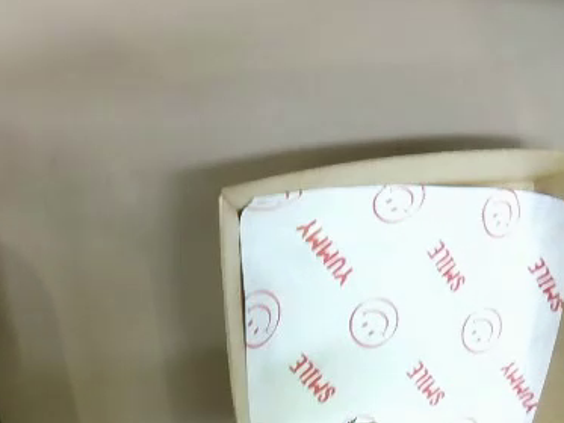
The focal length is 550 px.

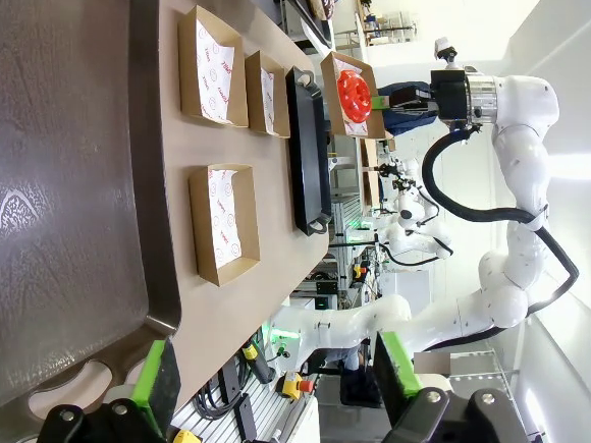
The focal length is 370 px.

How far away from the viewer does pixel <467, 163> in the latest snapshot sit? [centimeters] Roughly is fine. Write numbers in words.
Four hundred twelve centimetres

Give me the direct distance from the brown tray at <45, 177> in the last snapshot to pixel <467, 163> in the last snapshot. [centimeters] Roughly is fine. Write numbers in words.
Four hundred fifty-five centimetres

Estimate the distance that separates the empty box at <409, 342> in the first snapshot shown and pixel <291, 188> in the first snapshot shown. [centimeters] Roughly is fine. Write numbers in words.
Seven centimetres

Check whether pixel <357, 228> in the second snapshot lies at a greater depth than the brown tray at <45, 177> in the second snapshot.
Yes

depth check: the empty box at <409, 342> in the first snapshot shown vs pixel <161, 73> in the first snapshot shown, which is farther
The empty box at <409, 342> in the first snapshot shown

